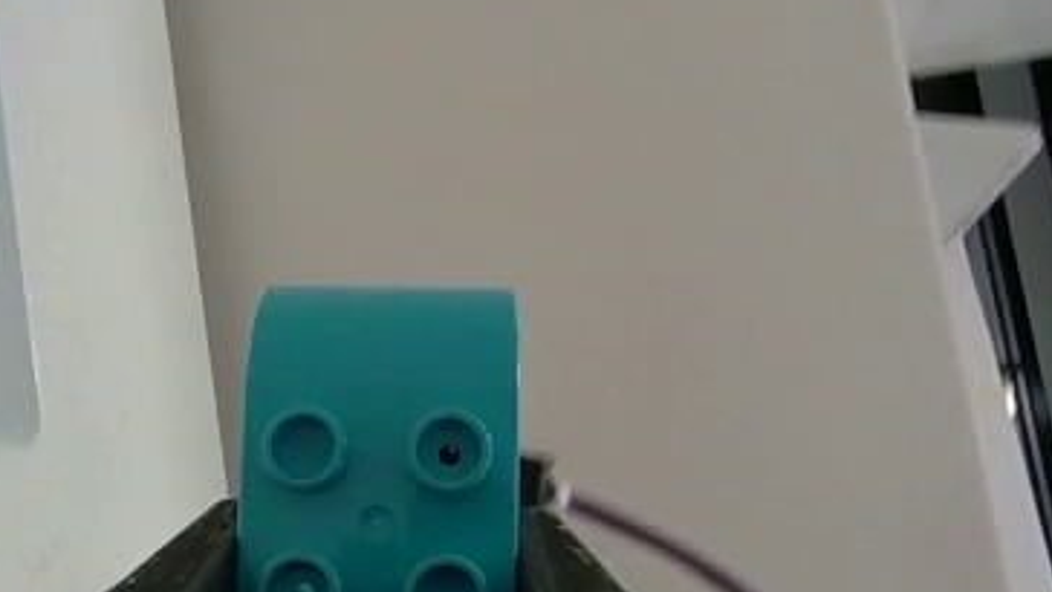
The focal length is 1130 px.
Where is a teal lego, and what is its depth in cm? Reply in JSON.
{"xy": [377, 466], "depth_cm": 12.8}
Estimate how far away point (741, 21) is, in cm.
83.8
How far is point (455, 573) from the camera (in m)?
0.12
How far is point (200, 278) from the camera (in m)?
0.87
